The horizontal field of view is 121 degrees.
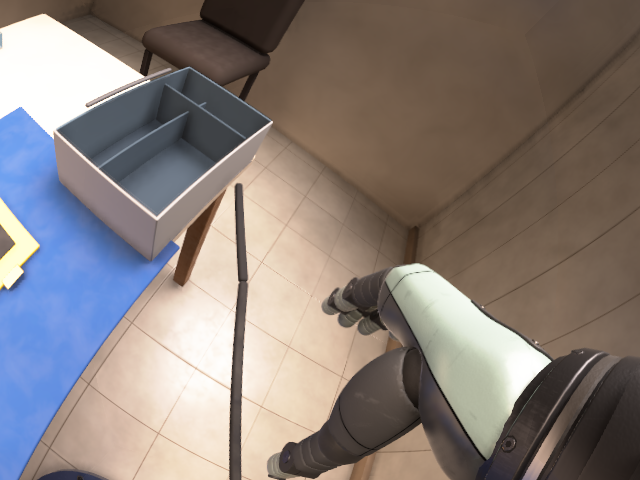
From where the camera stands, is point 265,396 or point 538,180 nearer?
point 265,396

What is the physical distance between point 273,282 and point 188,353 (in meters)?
0.53

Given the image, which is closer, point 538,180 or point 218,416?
point 218,416

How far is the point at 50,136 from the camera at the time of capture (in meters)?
0.42

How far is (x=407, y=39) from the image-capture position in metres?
1.42

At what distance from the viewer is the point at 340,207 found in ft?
6.52

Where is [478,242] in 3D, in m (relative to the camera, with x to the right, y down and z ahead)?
(0.844, 0.013, 1.466)

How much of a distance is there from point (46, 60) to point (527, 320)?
5.792 feet

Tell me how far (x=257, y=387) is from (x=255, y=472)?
1.162ft

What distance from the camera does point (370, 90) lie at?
1.70m

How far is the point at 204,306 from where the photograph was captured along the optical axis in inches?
46.11

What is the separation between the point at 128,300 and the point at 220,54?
1269 millimetres

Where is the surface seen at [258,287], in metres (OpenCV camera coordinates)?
(-0.281, 0.217, 1.358)

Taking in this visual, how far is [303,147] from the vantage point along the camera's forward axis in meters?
2.12

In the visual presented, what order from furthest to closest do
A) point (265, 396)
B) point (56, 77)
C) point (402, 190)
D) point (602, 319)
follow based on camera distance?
1. point (402, 190)
2. point (265, 396)
3. point (602, 319)
4. point (56, 77)

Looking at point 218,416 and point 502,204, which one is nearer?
point 218,416

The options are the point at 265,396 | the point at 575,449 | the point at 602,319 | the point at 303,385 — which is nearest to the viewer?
the point at 575,449

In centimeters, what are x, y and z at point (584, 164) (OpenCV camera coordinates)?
(119.9, -34.2, 97.6)

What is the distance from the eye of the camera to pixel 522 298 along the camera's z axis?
98.2cm

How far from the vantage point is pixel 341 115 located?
186.9 centimetres

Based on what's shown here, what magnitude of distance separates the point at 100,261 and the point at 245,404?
887 mm

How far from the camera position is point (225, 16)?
4.146 ft

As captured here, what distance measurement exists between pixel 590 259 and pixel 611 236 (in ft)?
0.39
